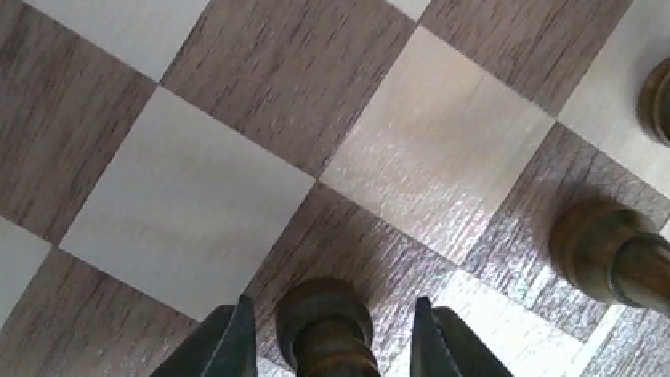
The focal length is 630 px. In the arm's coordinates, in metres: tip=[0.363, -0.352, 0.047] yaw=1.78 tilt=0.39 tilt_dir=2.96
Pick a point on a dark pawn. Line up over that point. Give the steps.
Dark pawn: at (324, 324)
Going straight down, the gripper lands at: (336, 337)
Offset right in the image: about -0.003 m
Offset up in the image: about 0.003 m
Image right, in the arm's axes = (cos(yaw), sin(yaw)) = (cos(1.78), sin(1.78)) = (-0.208, 0.978)
Image up, in the arm's axes = (-sin(yaw), cos(yaw)) = (-0.978, -0.208)
Move = offset right * image right + offset up * image up = -0.003 * (-0.208, 0.978) + 0.003 * (-0.978, -0.208) = (-0.002, -0.004) m
New position = tip + move = (0.363, -0.352) + (-0.002, -0.004) = (0.361, -0.356) m
Length of the move = sqrt((-0.002)^2 + (-0.004)^2) = 0.004 m
Lined up to begin with (within 0.02 m)? 0.004 < 0.02, so yes
